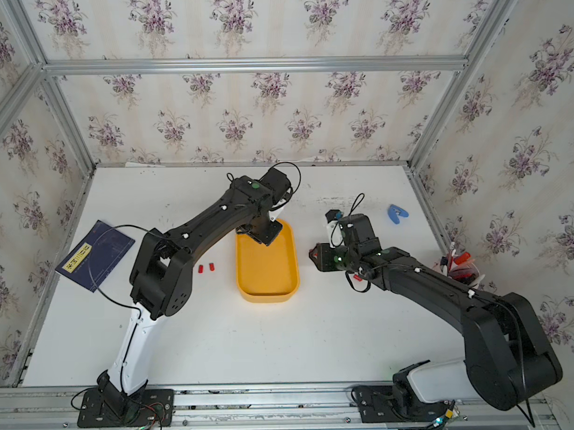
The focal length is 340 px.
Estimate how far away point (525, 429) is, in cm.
73.2
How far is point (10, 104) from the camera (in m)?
0.813
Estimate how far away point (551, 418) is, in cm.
74.7
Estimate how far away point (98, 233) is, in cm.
101.8
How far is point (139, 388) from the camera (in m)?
0.651
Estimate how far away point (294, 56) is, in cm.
98.0
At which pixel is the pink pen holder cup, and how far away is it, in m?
(463, 268), 0.861 m
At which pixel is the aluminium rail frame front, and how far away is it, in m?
(313, 429), 0.727 m
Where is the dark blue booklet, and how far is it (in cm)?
(88, 264), 96.2 cm
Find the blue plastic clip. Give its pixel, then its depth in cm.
(393, 210), 108.5 cm
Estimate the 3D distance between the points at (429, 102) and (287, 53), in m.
0.489
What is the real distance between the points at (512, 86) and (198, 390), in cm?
106.9
